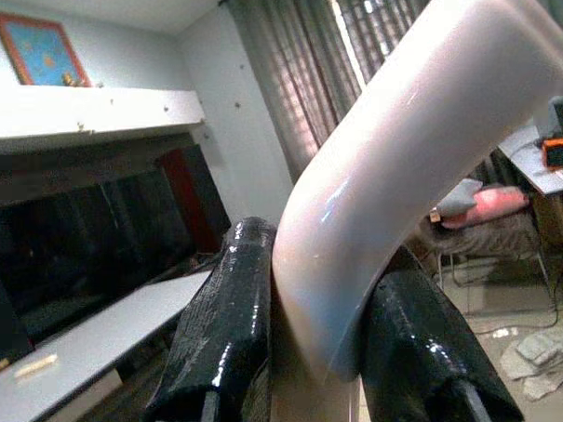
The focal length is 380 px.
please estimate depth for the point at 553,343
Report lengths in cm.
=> 117.6 centimeters from the camera.
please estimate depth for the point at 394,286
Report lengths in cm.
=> 6.5 centimeters from the camera.
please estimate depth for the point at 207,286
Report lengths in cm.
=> 6.6 centimeters from the camera.
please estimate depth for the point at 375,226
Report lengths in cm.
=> 6.3 centimeters from the camera.
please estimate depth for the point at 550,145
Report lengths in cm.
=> 104.3 centimeters from the camera.
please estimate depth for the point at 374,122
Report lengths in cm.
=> 6.3 centimeters from the camera.
